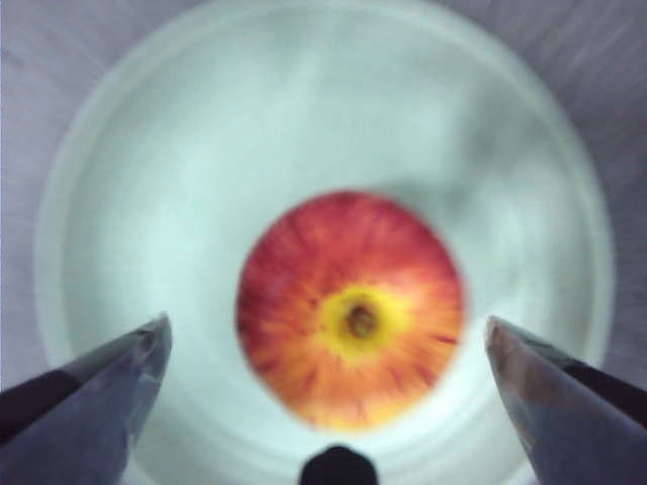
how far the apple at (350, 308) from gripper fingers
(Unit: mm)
about 17 mm
